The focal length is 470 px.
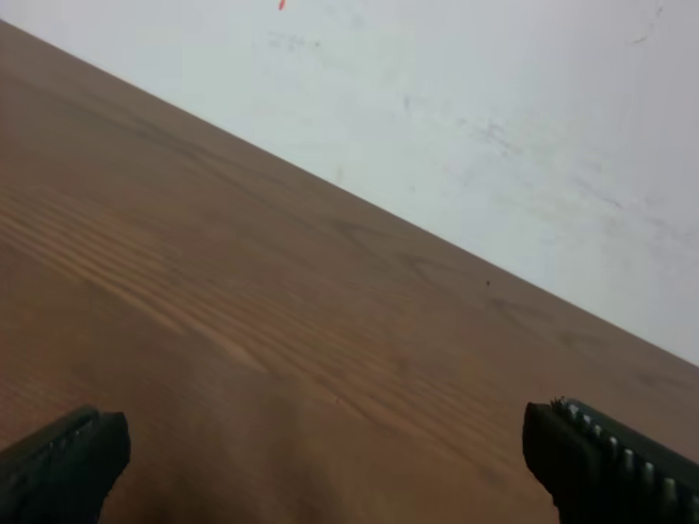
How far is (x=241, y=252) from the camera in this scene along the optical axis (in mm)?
410

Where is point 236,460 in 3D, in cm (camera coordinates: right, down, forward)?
(-6.2, 10.9, 25.5)

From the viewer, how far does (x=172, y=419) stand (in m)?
0.257

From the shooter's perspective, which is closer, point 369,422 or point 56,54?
point 369,422

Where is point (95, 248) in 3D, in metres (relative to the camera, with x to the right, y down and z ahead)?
(-0.186, -0.010, 0.335)

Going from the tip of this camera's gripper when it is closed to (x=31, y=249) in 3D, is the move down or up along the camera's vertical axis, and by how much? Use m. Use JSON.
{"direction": "up", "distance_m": 0.042}

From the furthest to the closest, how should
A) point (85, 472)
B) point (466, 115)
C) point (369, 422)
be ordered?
point (466, 115)
point (369, 422)
point (85, 472)

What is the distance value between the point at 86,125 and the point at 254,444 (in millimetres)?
381

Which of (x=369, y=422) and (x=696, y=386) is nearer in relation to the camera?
(x=369, y=422)

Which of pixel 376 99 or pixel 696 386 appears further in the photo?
pixel 696 386

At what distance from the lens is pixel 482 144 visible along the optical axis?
0.567 m

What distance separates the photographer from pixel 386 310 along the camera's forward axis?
1.425ft

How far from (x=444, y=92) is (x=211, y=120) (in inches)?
11.47

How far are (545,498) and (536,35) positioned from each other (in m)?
0.444

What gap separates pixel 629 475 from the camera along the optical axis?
7.2 cm

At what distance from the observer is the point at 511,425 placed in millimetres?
381

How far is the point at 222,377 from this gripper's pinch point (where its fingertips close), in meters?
0.217

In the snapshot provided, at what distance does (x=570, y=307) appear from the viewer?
62.6cm

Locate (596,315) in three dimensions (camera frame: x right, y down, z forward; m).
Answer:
(0.329, 0.071, 0.646)

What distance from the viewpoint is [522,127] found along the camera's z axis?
551mm

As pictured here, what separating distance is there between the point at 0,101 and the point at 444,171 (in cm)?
48.1

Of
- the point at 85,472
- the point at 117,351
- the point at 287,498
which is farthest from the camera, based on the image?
the point at 117,351

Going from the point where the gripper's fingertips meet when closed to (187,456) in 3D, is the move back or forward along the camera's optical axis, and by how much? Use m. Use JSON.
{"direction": "forward", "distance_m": 0.149}

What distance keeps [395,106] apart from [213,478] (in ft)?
1.484

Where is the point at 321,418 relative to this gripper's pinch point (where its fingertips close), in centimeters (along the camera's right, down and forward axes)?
(-1.3, 6.7, 20.8)

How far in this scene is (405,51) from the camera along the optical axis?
531 millimetres

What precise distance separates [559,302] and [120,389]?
1.786 ft
